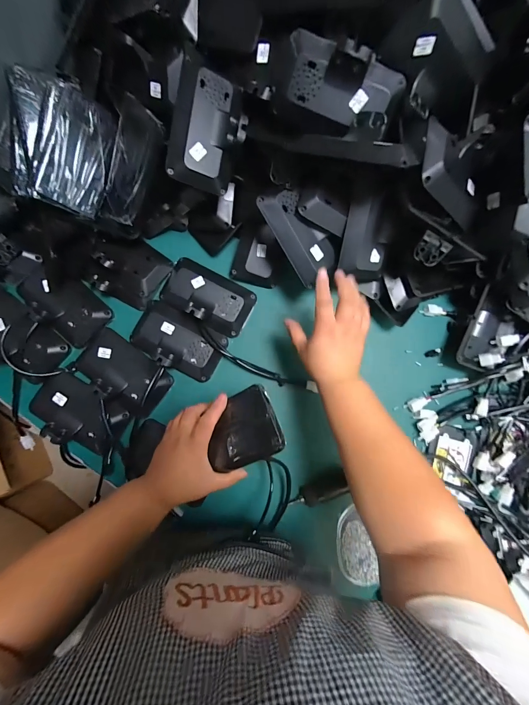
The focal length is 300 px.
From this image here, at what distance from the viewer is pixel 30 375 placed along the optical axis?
1.704ft

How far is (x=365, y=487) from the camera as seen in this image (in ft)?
1.08

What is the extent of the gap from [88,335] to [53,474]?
1169 mm

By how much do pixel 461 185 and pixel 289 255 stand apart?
0.24 metres

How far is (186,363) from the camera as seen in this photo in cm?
51.8

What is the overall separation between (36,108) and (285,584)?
0.70 meters

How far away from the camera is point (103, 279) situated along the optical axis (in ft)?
1.71

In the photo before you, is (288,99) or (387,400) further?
(387,400)

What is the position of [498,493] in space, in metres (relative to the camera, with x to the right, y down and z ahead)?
(0.404, 0.243, 0.515)

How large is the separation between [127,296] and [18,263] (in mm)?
203

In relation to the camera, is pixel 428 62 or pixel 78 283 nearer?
pixel 428 62

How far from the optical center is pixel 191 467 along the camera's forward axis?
0.40m

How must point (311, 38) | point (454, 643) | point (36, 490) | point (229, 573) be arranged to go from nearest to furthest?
point (454, 643) < point (229, 573) < point (311, 38) < point (36, 490)

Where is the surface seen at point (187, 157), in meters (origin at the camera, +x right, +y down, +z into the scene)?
(-0.104, -0.262, 0.401)

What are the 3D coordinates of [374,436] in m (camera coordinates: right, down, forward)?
(0.125, 0.096, 0.341)

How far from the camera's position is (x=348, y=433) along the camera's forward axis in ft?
1.16

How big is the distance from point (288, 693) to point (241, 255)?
513 mm

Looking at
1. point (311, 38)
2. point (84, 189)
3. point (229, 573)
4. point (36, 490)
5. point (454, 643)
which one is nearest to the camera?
point (454, 643)

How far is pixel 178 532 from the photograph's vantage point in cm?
47.6

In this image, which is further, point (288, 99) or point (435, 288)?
point (435, 288)

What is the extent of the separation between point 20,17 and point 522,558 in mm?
1161

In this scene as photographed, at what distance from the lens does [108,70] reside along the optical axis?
441mm

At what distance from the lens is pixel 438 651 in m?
0.20
